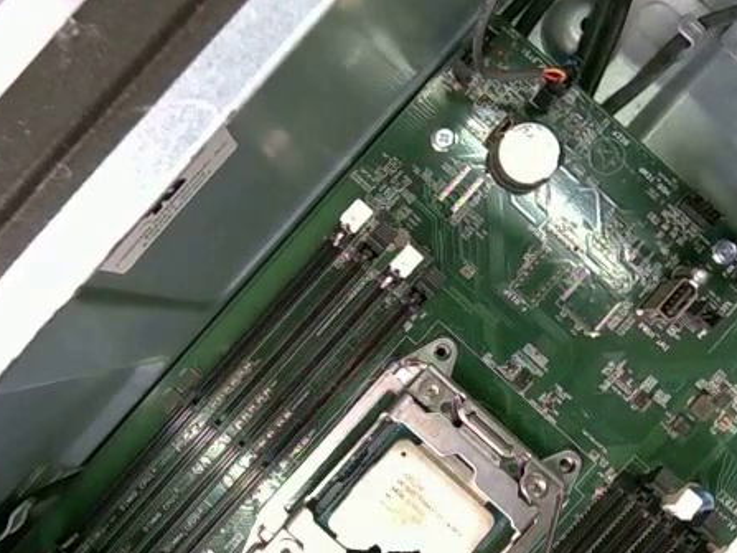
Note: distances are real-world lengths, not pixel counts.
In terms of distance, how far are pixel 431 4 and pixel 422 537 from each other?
6.05 inches

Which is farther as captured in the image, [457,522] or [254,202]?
[457,522]

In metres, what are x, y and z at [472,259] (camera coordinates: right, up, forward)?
(0.034, 0.005, 0.217)

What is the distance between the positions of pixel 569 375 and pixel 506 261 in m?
0.043

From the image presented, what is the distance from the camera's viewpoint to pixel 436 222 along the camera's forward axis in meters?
0.218

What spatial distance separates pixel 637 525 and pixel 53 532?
0.193 m

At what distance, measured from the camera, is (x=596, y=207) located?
0.220 metres

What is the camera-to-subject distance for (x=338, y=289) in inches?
8.34

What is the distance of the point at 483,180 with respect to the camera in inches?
8.63

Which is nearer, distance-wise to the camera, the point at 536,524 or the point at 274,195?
the point at 274,195

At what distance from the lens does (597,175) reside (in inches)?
8.70

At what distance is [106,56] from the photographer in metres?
0.066

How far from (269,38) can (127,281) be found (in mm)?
66

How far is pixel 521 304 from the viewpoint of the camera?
217 mm

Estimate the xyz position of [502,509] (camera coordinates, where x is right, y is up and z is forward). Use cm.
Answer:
(4.3, -7.5, 20.6)

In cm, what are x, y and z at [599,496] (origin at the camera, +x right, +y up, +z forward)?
(7.7, -7.3, 21.3)

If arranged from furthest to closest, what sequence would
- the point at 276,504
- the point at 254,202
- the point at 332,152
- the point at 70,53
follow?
the point at 276,504, the point at 332,152, the point at 254,202, the point at 70,53

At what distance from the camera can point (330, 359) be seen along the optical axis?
21.2 cm

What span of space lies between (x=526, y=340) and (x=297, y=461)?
0.085 metres

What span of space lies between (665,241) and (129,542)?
0.204 m

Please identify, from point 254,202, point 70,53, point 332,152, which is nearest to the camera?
point 70,53

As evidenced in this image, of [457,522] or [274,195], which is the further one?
[457,522]

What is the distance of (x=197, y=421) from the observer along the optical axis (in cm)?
20.9
